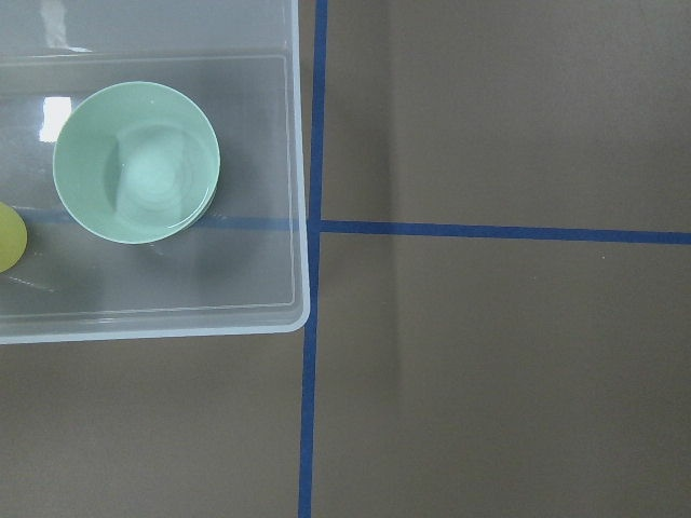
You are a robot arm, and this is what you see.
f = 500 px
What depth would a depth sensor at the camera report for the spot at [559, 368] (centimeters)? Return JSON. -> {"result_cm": 40.5}
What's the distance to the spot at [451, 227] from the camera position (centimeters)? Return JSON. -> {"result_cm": 41.2}
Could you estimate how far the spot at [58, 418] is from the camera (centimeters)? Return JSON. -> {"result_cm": 38.7}
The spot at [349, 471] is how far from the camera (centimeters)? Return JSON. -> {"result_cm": 39.2}
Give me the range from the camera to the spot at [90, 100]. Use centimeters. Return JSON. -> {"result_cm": 36.3}
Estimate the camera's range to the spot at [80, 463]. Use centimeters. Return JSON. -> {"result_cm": 38.5}
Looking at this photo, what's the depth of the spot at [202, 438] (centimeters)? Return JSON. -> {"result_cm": 39.0}
